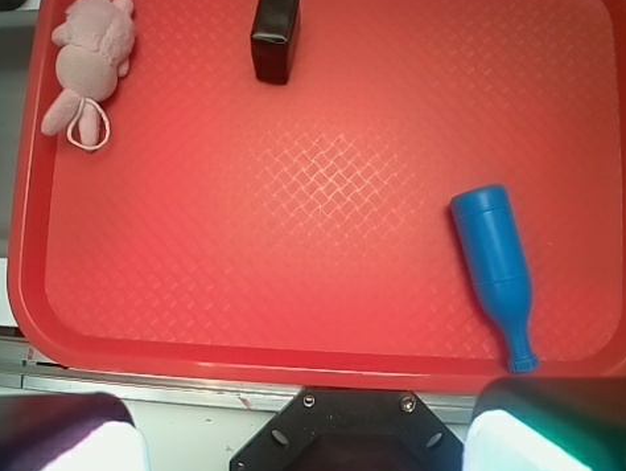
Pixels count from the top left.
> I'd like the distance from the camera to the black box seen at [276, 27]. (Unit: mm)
271 millimeters
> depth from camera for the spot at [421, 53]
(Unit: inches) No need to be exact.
12 inches
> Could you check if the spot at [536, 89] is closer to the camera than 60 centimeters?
yes
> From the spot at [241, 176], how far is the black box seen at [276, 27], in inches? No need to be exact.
4 inches
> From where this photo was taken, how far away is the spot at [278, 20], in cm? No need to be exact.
27 centimeters
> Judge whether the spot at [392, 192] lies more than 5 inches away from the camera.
yes
